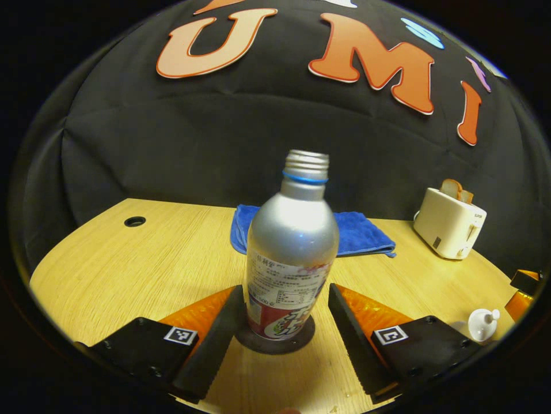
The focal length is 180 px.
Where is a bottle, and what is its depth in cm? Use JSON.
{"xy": [293, 230], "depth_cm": 8.6}
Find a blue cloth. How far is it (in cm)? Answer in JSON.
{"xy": [363, 240], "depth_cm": 33.1}
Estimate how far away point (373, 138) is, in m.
0.364
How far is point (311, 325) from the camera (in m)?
0.149
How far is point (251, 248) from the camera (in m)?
0.098
